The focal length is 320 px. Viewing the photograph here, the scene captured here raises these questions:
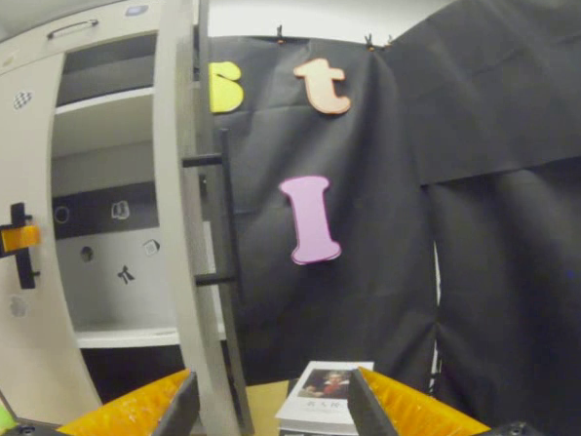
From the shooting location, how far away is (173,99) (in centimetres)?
19.0

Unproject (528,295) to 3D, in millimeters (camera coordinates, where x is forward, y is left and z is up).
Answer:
(668, -678, -215)

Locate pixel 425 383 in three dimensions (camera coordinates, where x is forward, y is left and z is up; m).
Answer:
(1.101, -0.614, -0.799)

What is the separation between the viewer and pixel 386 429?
80 millimetres

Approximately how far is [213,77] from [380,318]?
3.816 ft

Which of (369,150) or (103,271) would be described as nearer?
(103,271)

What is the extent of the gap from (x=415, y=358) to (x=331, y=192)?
81.9 centimetres

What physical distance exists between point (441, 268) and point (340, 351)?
50.4 cm

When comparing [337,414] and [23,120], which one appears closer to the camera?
[23,120]

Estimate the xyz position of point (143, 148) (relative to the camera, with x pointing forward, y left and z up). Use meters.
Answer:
(0.678, 0.346, 0.198)

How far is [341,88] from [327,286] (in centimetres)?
83.9

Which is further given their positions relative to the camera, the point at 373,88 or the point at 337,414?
the point at 373,88

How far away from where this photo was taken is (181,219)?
0.19 m

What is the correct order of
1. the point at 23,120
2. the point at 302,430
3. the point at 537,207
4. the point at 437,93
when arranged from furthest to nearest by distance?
the point at 437,93 → the point at 537,207 → the point at 302,430 → the point at 23,120

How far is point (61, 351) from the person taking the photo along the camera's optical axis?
1.214 ft

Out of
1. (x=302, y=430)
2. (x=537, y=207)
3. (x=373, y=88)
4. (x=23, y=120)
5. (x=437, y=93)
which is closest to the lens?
(x=23, y=120)

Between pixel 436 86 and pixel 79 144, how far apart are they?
1.08 m

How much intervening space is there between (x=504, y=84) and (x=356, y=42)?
0.74 m

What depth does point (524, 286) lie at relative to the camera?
685mm

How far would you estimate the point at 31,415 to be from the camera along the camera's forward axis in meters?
0.34

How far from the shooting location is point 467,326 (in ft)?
3.01

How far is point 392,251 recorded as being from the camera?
1060 millimetres

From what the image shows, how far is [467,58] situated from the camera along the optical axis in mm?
750
